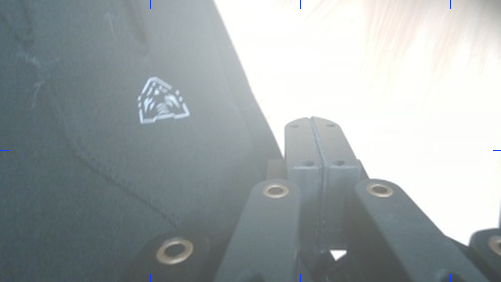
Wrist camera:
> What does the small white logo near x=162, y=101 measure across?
0.014 m
